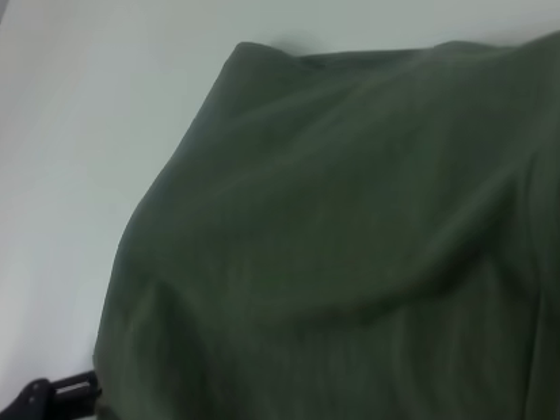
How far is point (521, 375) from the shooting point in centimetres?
27.6

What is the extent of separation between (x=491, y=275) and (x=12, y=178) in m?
0.494

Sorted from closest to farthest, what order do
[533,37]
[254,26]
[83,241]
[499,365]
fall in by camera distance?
[499,365]
[533,37]
[254,26]
[83,241]

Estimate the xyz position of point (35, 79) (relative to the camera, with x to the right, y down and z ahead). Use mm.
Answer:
(-209, -112, 707)

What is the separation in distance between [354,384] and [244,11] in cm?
26.4

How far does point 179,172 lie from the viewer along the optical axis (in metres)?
0.436

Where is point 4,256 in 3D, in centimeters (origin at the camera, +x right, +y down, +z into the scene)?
(-21.9, 3.7, 65.3)

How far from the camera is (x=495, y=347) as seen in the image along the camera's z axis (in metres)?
0.284

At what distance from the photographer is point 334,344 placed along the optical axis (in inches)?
13.34

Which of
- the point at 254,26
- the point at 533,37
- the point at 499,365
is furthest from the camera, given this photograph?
the point at 254,26

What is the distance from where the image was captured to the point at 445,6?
0.382 metres

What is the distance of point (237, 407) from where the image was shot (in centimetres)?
36.2

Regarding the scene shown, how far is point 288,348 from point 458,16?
0.548 ft

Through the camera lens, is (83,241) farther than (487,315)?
Yes

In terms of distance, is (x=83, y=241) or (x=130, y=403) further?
(x=83, y=241)

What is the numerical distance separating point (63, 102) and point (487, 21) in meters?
0.393

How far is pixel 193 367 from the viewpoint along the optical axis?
1.247 feet

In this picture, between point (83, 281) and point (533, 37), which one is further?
point (83, 281)

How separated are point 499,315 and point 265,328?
0.114 meters

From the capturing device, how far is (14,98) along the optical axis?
729mm

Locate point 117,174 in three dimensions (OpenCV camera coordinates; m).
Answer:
(-0.111, -0.024, 0.560)

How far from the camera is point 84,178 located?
0.593 m

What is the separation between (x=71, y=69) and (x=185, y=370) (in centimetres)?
35.9
